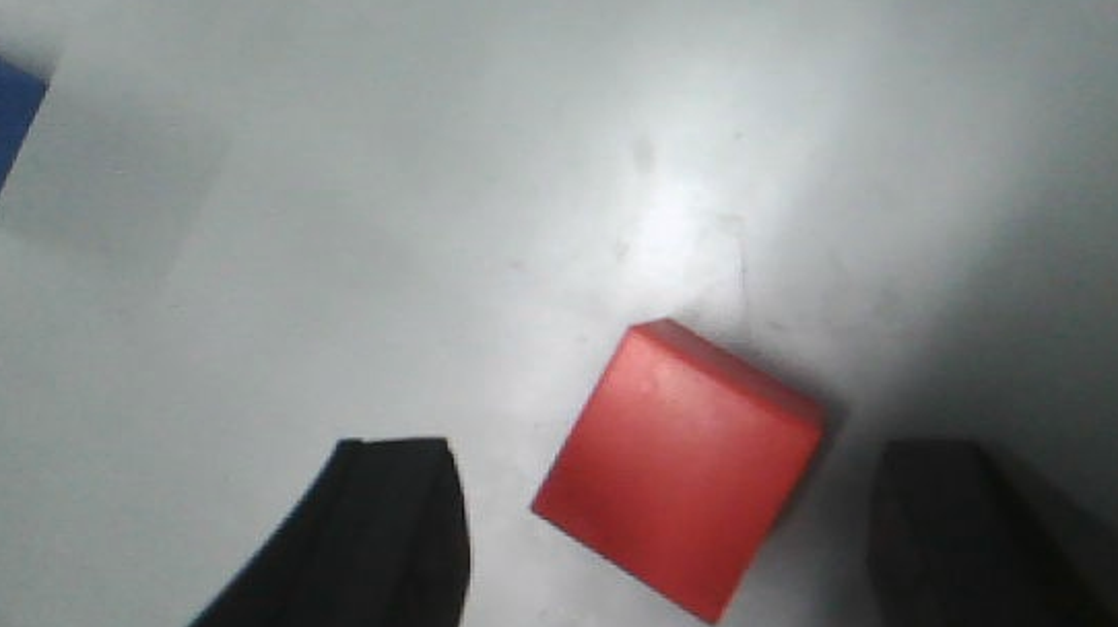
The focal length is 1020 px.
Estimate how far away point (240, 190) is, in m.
0.215
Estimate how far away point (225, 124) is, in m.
0.216
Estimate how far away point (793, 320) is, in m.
0.191
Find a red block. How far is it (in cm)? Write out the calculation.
Location: (683, 467)
Edge pixels: (583, 408), (776, 520)
Span in pixels = sqrt((776 - 583)^2 + (520 - 408)^2) = 223 px
Physical span ≈ 3.5 cm
Distance = focal length * physical span / span in pixels = 1020 * 3.5 / 223 = 16.0 cm
